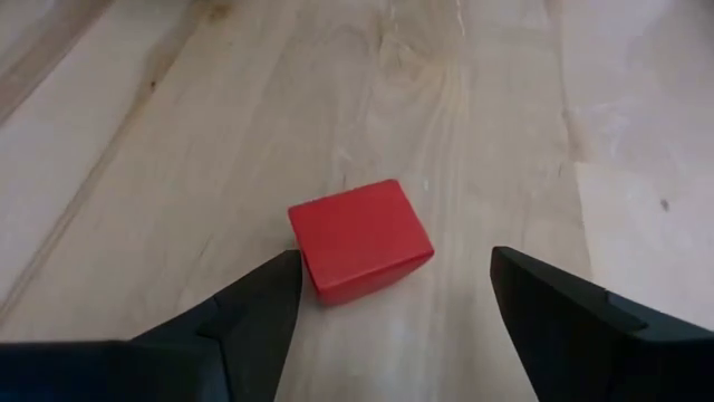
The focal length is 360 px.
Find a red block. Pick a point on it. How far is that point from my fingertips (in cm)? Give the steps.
Where the fingertips would meet: at (393, 265), depth ≈ 10.9 cm
Red block: at (363, 240), depth ≈ 10.9 cm
Forward = object depth − fingertip depth = 10.9 − 10.9 = 0.0 cm
Right of the fingertips ≈ -0.9 cm
Down from the fingertips ≈ -0.7 cm
Straight-line distance = √(forward² + right² + down²) = √(0.0² + (-0.9)² + (-0.7)²) = 1.1 cm
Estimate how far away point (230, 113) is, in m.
0.155
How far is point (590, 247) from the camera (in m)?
0.138
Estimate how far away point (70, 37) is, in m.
0.170
